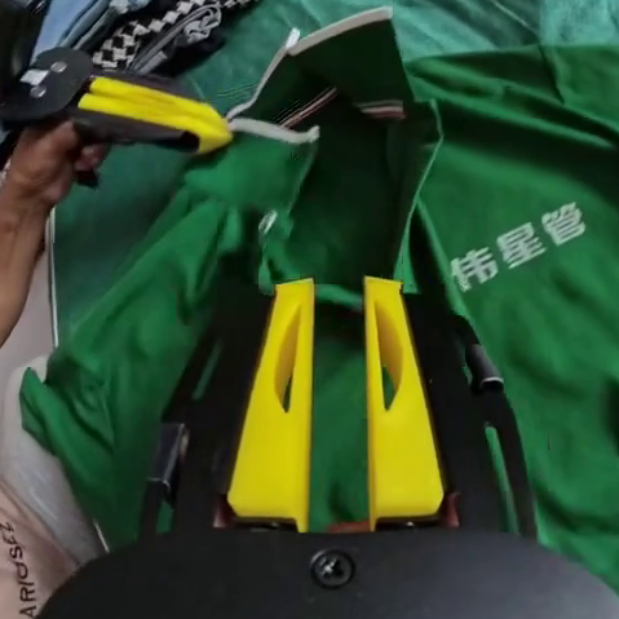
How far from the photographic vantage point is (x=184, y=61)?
1.504ft

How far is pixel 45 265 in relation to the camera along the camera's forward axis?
46.5cm

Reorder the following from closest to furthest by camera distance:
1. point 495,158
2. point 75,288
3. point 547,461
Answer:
point 547,461 → point 495,158 → point 75,288

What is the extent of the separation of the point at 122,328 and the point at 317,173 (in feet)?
0.763

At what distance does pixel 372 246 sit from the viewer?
0.264 metres

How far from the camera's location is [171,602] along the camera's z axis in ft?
0.138

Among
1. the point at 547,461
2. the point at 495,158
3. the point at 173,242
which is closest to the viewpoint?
the point at 547,461

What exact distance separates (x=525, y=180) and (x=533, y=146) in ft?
0.099

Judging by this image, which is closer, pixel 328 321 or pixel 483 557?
pixel 483 557

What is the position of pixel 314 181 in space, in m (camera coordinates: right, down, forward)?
(0.003, -0.110, 0.302)

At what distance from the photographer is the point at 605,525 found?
160 millimetres

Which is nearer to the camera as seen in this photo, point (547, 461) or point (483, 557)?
point (483, 557)

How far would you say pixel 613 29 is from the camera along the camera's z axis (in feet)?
0.706

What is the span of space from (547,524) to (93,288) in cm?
49.9

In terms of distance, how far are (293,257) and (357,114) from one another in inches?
5.65

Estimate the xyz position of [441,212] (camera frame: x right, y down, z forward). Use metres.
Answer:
(0.097, -0.072, 0.252)

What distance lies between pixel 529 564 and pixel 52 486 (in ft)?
1.740

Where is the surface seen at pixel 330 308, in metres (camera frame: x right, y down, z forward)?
(0.015, -0.001, 0.265)

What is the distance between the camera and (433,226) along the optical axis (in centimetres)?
25.2

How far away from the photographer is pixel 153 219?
392 millimetres

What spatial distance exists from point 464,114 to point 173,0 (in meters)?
0.431

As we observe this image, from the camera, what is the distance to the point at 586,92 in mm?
218
